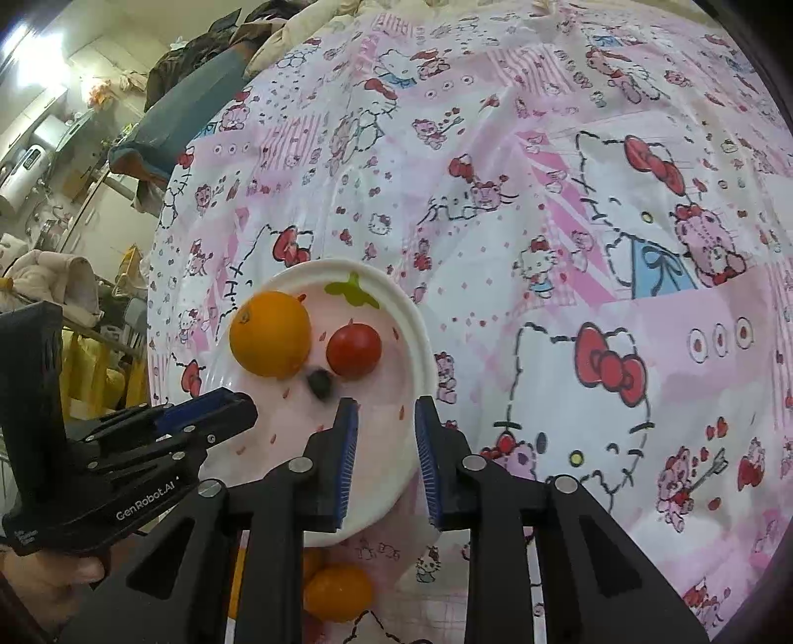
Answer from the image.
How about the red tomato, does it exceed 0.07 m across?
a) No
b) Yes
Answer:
a
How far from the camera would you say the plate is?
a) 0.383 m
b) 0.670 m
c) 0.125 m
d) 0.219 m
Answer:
d
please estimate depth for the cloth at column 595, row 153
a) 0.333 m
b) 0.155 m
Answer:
b
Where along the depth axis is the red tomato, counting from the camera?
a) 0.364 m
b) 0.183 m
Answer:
b
